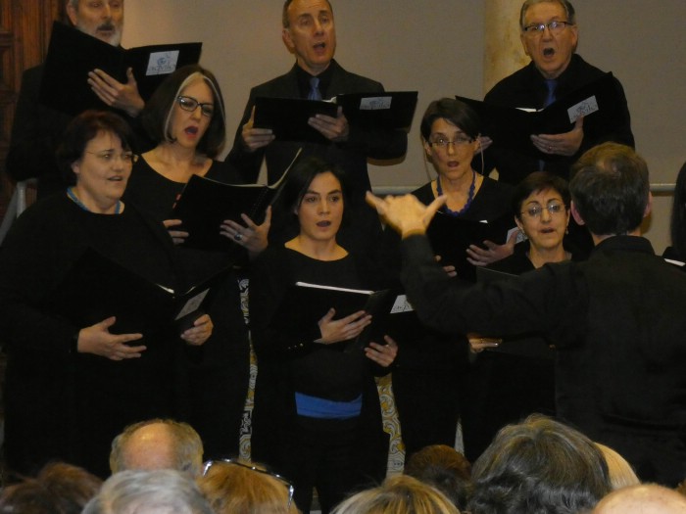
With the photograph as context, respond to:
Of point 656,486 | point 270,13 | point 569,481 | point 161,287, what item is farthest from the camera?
point 270,13

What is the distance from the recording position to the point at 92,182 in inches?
343

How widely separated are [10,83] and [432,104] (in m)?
3.84

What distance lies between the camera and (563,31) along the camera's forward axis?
35.0ft

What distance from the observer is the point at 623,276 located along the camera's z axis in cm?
659

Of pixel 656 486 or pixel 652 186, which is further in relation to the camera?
pixel 652 186

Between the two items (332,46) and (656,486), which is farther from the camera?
(332,46)

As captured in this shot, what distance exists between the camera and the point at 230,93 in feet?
49.5

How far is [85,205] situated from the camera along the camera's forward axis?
877 cm

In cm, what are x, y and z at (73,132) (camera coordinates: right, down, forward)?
(-106, -49, 887)

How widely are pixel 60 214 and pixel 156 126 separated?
1154mm

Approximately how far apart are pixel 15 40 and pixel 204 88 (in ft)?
13.6

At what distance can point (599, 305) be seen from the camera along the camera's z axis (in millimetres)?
6531

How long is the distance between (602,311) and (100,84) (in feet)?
11.7

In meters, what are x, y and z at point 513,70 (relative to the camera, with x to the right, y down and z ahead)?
(0.98, -1.07, 13.02)

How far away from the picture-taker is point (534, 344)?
8891 millimetres

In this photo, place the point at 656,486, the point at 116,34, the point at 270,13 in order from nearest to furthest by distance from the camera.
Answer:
the point at 656,486 < the point at 116,34 < the point at 270,13

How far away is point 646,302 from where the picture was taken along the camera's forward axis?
6.53m

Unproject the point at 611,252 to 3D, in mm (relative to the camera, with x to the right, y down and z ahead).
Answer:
(801, -15, 6738)

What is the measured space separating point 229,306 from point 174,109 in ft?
2.92

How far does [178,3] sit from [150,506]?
11299 mm

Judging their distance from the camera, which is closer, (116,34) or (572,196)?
(572,196)

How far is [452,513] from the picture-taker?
4.45 meters
